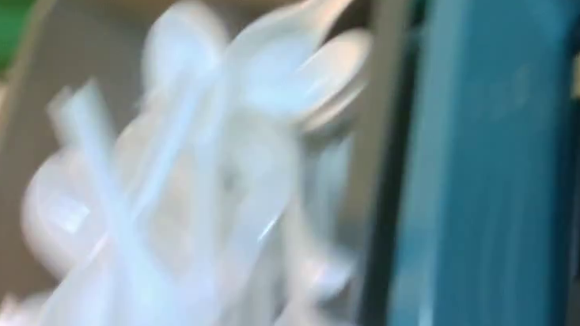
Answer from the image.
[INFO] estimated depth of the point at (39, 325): 322 mm
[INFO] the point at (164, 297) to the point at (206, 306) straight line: 20 mm
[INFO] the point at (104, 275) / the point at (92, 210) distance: 39 mm
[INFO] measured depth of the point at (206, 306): 305 mm
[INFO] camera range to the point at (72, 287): 328 mm
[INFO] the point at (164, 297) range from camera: 312 mm
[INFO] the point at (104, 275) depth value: 326 mm
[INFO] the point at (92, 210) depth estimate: 352 mm
